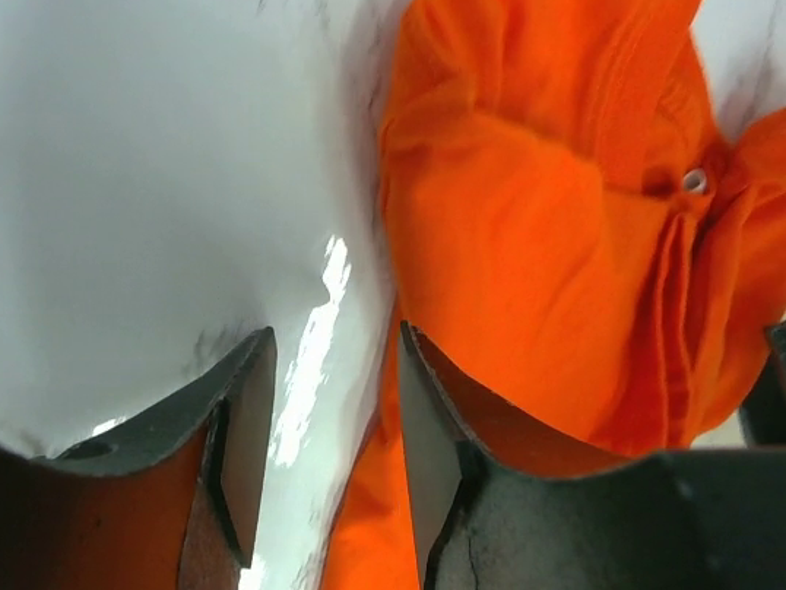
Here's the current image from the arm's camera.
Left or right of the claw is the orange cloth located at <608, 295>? right
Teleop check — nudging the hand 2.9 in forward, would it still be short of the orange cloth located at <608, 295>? no
